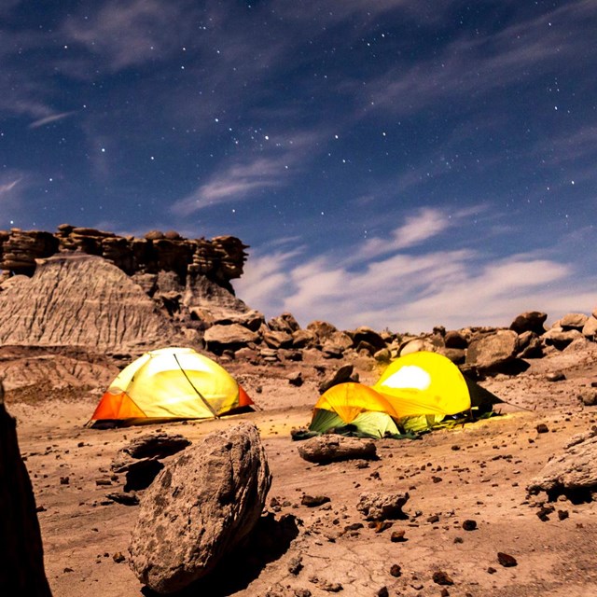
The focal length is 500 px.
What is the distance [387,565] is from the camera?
5.20 m

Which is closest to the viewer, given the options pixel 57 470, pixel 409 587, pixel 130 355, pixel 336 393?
pixel 409 587

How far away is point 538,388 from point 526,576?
14.6 m

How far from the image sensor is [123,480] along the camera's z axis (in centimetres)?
1020

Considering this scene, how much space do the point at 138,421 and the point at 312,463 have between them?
10.5m

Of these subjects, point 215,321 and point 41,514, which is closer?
point 41,514

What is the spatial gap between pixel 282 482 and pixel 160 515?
4577 millimetres

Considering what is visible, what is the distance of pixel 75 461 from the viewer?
40.8ft

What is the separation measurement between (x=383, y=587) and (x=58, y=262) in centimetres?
4500

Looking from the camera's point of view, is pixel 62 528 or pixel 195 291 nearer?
pixel 62 528

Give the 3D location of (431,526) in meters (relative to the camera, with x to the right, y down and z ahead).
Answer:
(1.64, 2.82, 6.21)

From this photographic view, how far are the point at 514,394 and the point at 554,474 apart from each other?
38.7ft

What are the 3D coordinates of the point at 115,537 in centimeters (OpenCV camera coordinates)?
(-247, 323, 679)

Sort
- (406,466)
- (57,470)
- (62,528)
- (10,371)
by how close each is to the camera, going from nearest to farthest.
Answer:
(62,528), (406,466), (57,470), (10,371)

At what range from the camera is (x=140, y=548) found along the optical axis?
197 inches

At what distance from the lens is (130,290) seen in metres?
42.3

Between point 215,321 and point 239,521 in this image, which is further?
point 215,321

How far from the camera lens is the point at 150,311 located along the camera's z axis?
4166 cm

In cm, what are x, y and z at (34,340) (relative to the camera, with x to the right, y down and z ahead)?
(-1978, 310, 3762)

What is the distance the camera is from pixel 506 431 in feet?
37.7

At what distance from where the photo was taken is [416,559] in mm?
5312

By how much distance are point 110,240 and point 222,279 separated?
15.5 metres

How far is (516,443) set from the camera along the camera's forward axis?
32.7ft
